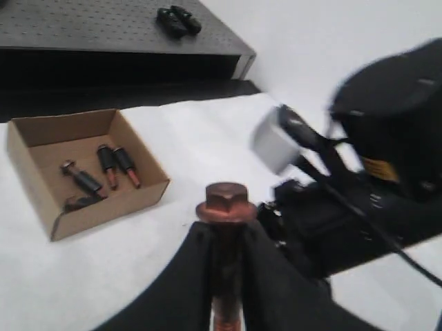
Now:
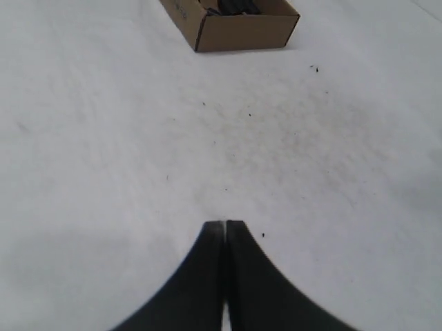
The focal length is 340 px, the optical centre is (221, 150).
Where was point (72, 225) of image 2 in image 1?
out of view
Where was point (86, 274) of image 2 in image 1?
out of view
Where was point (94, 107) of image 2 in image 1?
out of view
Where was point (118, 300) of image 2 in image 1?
out of view
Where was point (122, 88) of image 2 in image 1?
out of view
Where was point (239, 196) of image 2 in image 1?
out of view
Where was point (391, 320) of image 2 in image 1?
out of view
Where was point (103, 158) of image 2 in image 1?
out of view
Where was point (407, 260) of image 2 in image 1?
out of view
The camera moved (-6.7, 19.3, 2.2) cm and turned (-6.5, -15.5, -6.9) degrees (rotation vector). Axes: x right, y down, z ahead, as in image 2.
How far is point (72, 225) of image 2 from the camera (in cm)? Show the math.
Same point in image 1: out of view, so can't triangulate
Depth ≈ 21.5 cm
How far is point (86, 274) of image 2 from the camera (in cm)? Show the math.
Same point in image 1: out of view, so can't triangulate
Depth ≈ 20.0 cm
